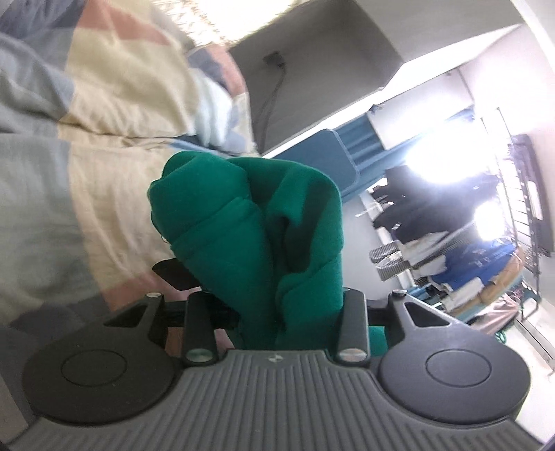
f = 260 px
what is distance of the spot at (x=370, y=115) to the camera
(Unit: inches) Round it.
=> 90 inches from the camera.
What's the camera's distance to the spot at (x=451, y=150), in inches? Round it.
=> I'd estimate 86 inches.
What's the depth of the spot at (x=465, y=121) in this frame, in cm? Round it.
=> 212 centimetres or so.
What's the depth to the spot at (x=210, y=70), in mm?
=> That's 595 millimetres.
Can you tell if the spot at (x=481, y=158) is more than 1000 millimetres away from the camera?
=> Yes.
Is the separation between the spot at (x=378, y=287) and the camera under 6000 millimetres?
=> Yes.
